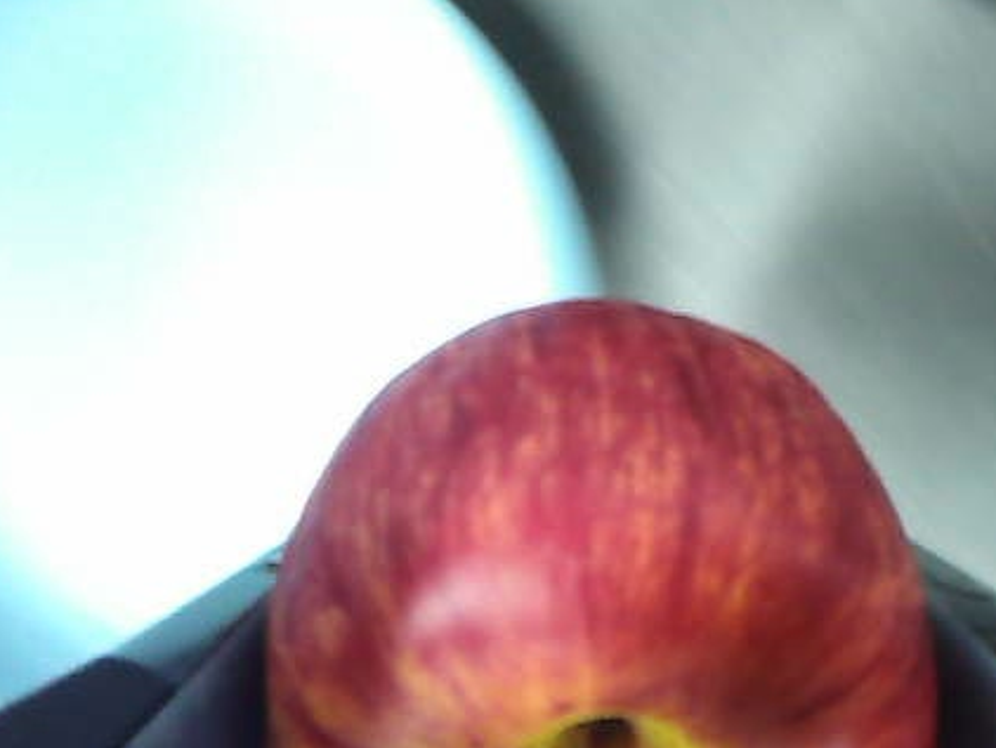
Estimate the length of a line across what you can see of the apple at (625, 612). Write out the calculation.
Physical size ≈ 5.8 cm
Edge pixels: (270, 612), (921, 612)
Size in the image = 921 - 270 = 651 px
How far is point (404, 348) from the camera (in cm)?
24.5
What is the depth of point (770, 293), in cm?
23.1
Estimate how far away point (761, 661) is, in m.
0.086
